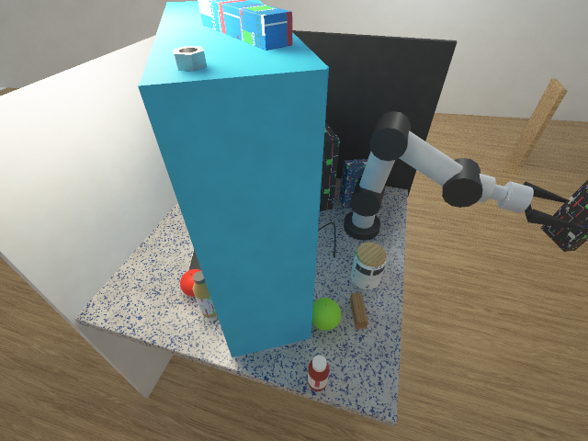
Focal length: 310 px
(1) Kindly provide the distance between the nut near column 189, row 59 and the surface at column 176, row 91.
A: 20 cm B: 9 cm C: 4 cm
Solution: C: 4 cm
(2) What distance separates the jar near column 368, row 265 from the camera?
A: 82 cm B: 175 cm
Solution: A: 82 cm
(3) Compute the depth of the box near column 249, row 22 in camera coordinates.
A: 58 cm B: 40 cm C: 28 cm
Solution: B: 40 cm
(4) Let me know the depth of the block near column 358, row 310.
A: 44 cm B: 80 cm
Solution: B: 80 cm
